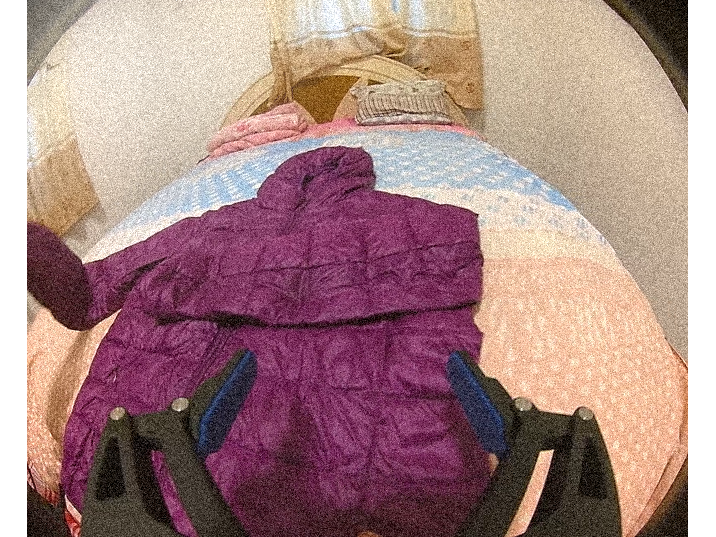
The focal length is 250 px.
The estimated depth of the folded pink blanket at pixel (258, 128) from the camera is 113.6 centimeters.
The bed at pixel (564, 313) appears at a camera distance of 19.1 centimeters.
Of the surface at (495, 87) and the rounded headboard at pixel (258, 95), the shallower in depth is the surface at (495, 87).
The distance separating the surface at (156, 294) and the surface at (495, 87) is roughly 192.4 centimeters.
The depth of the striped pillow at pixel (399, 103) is 115.2 centimeters.
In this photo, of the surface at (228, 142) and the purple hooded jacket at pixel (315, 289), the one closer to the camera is the purple hooded jacket at pixel (315, 289).
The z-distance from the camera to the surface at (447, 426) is 12.9 centimeters.
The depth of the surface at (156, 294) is 21.4 centimeters.
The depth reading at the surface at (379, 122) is 116.4 centimeters.
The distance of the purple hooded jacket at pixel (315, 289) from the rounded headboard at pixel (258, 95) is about 179.0 centimeters.
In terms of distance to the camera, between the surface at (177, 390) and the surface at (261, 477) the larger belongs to the surface at (177, 390).
